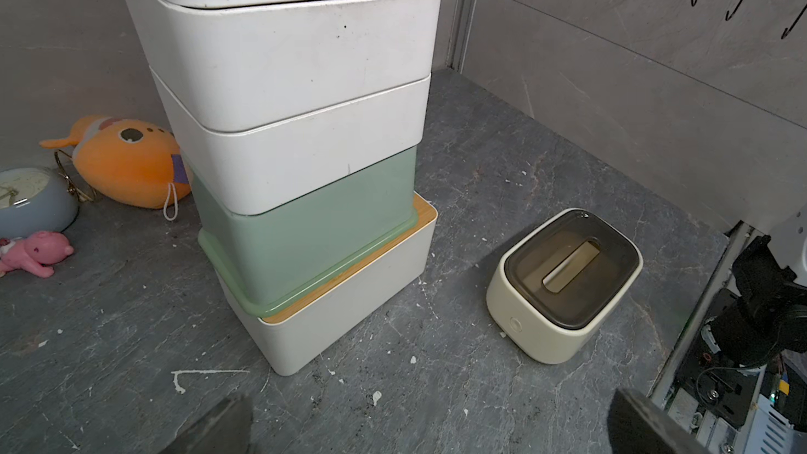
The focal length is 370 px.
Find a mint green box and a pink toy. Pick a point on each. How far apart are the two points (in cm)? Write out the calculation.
Mint green box: pixel (275, 252), depth ≈ 27.9 cm
Pink toy: pixel (34, 252), depth ≈ 38.9 cm
Gap across the image ≈ 30.2 cm
Depth gap = 38.9 − 27.9 = 11.0 cm
Distance = √(gap across the image² + depth gap²) = √(30.2² + 11.0²) = 32.1 cm
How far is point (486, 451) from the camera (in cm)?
34.6
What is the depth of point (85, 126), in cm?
46.2
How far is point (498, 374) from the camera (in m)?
0.40
